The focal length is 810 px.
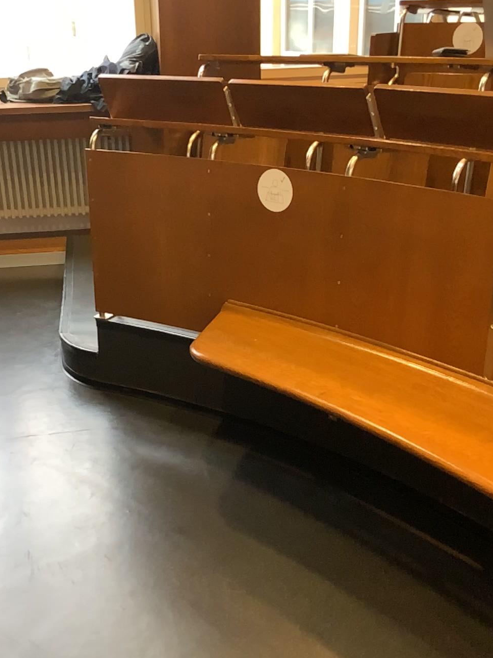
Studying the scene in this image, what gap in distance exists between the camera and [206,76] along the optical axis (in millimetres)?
2885

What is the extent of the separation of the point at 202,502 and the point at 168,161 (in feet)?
3.94

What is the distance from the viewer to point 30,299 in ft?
14.6

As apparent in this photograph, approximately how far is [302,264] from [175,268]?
0.55 metres

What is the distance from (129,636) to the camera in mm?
2049

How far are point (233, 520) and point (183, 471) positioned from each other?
1.11 feet

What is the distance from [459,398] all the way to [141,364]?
1447 mm

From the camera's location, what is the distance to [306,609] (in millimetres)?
2153

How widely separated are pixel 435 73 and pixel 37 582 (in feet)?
7.79

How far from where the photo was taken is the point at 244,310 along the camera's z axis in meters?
2.82

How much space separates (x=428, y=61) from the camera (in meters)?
3.59

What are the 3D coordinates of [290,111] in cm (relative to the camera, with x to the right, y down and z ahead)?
(14, -72, 269)

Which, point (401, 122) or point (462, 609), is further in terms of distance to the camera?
point (401, 122)

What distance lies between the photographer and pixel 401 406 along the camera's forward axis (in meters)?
2.19

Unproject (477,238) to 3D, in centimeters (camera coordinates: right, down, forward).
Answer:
(62, -24, 221)

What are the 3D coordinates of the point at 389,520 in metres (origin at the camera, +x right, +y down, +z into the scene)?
(0.44, 0.58, 2.50)

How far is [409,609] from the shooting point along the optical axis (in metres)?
2.15

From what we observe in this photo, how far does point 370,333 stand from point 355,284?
0.54ft

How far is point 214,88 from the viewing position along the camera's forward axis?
113 inches
